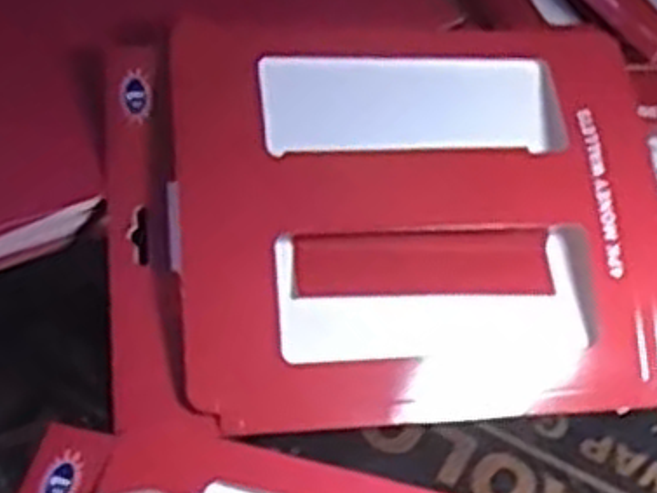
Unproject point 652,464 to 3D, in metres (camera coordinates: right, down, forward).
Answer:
(0.142, 0.095, 0.482)

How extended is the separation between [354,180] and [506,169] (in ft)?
0.242

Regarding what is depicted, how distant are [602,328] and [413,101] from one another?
0.140 meters

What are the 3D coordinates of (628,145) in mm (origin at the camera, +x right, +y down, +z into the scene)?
(147, -50, 549)

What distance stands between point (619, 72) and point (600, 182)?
0.253 ft

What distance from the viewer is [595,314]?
0.514 meters

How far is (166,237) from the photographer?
0.497 metres

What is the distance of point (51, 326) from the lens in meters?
0.495

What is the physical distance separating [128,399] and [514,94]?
24.2 cm

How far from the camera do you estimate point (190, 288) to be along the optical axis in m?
0.487

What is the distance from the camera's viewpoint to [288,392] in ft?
1.564

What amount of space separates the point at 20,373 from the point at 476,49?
0.860 feet

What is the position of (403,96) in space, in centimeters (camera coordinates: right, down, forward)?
(3.6, -7.1, 54.3)

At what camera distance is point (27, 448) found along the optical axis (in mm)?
458

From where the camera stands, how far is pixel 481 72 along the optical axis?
555 millimetres

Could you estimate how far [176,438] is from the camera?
461 mm

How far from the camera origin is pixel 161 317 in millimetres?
482
